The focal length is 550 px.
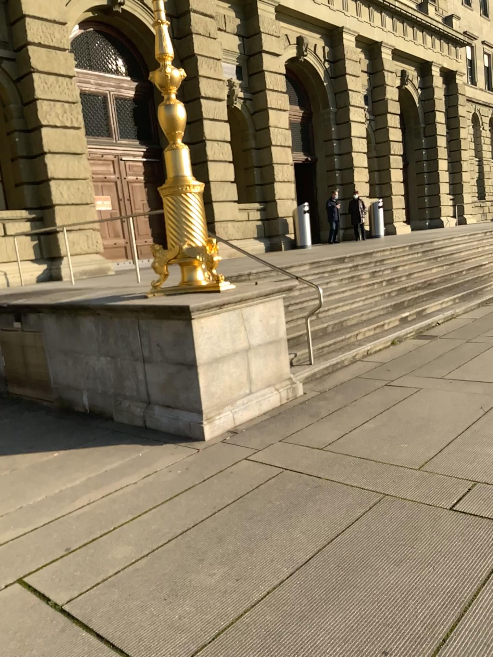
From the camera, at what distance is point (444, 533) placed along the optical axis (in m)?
2.70

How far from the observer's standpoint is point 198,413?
4.62 m

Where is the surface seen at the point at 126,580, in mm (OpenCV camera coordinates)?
(-569, 1232, 2621)

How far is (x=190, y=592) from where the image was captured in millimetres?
2469

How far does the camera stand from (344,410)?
15.6ft

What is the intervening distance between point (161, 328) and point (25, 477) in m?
1.58

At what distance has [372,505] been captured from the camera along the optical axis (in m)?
3.06

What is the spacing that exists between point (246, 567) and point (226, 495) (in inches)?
31.7

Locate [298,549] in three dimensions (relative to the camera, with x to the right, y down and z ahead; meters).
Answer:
(0.26, 1.12, 2.71)

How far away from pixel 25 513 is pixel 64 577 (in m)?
0.86

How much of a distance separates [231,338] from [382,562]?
2.67 m

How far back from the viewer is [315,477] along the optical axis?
3523mm

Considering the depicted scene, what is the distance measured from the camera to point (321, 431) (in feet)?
14.3

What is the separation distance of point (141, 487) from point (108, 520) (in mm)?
438

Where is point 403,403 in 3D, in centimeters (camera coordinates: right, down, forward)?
(135, 70, 470)

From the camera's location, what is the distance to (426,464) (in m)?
3.50

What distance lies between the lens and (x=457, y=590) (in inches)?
89.3
